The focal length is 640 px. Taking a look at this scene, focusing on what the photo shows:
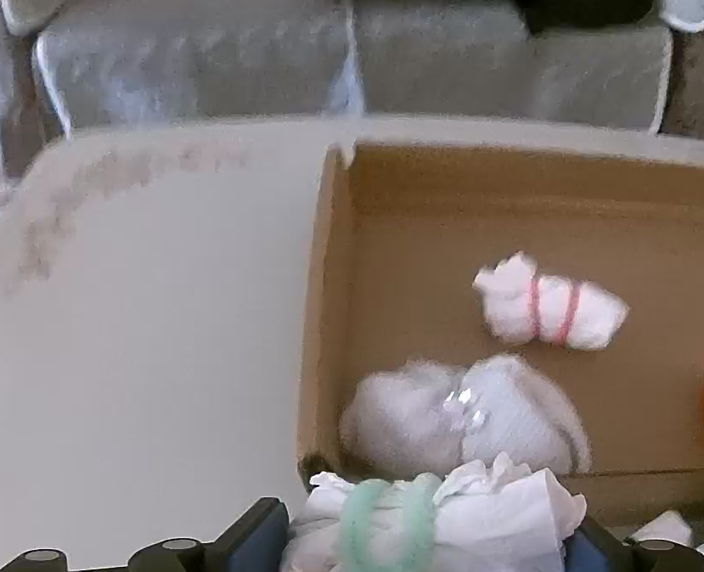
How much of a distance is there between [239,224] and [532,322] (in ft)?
0.65

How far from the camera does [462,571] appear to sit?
11.3cm

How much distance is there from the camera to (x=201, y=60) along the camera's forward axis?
1055 mm

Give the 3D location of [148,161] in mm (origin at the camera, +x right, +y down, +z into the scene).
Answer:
(-158, -99, 472)

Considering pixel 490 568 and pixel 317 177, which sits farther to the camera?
pixel 317 177

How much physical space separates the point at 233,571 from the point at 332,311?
187mm

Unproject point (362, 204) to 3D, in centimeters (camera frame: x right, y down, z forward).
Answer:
(0.6, -5.1, 39.5)

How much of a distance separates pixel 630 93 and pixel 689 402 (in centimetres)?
95.1

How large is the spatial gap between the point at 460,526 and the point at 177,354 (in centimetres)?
23.1

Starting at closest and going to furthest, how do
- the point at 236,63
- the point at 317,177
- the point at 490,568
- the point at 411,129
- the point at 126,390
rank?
1. the point at 490,568
2. the point at 126,390
3. the point at 317,177
4. the point at 411,129
5. the point at 236,63

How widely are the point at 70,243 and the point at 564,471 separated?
1.111 feet

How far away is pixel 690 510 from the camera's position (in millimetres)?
213

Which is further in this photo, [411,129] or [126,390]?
[411,129]

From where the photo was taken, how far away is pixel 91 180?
0.46m

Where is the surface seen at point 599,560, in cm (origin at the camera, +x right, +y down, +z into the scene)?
(4.3, 4.8, 9.9)

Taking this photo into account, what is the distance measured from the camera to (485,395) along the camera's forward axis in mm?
218

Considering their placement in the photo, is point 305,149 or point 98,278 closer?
point 98,278

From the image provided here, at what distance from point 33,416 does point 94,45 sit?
959 mm

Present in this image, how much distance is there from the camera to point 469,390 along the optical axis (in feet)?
0.73

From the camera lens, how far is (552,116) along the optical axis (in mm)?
1098

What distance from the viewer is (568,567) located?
0.362ft

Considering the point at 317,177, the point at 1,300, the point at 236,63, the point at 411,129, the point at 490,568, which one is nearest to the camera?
the point at 490,568

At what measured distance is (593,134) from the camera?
491 mm
